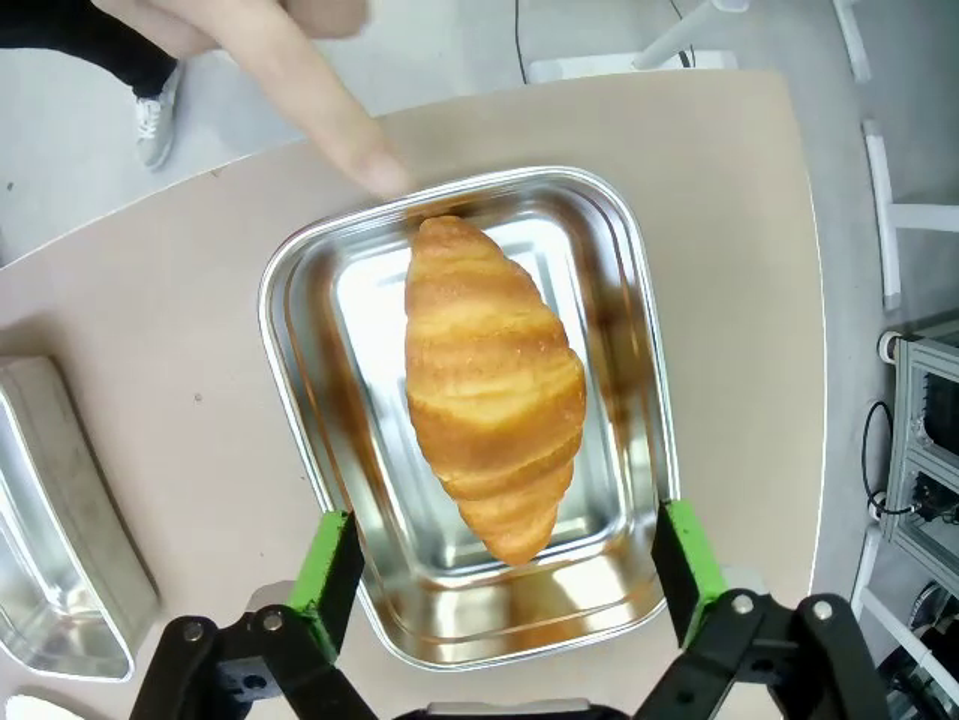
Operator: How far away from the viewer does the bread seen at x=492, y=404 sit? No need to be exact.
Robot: It's about 18 centimetres away.
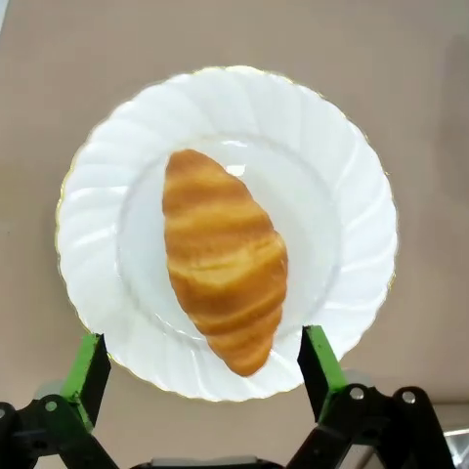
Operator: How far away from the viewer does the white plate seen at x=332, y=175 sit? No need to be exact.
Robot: It's about 20 centimetres away.
